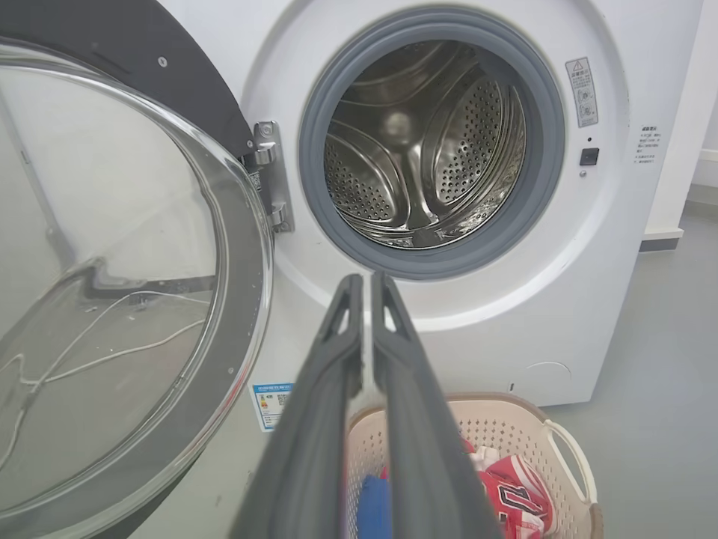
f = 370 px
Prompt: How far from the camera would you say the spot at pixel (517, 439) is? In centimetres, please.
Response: 54.7

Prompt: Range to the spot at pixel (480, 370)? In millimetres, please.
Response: 613

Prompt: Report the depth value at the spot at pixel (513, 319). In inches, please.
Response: 22.1

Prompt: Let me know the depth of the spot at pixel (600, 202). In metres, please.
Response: 0.481

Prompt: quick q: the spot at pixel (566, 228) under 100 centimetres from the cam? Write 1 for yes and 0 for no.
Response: 1

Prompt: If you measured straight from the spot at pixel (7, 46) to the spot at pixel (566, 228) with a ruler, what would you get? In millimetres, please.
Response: 591

